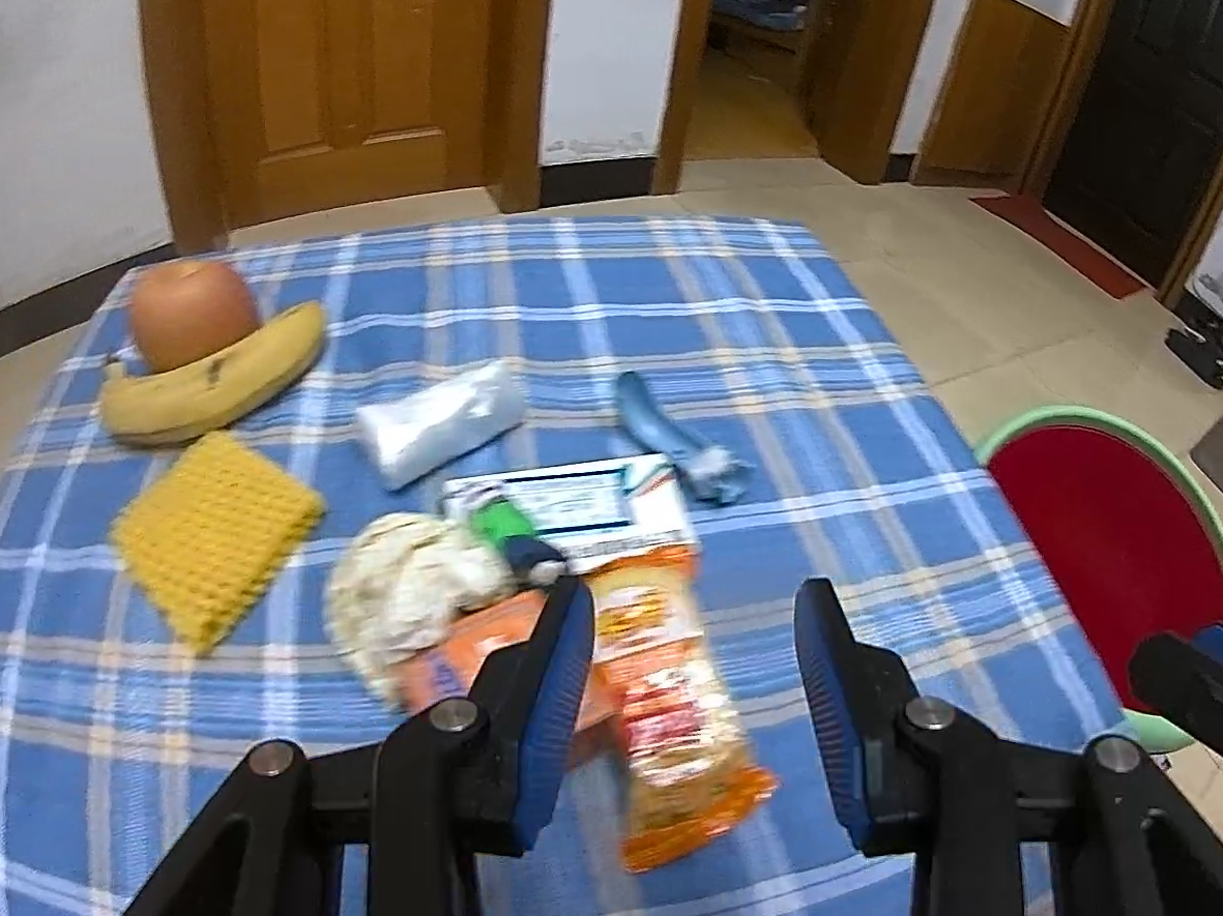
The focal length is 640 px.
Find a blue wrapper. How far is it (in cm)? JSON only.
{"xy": [659, 434], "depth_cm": 28.2}
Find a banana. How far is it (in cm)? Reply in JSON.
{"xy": [212, 389], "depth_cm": 22.9}
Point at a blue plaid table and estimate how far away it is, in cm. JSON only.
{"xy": [605, 305], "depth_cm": 36.2}
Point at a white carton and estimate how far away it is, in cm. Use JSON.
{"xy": [585, 507], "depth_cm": 23.5}
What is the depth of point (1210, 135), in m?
1.761
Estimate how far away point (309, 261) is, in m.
0.354
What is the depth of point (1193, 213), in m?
1.939
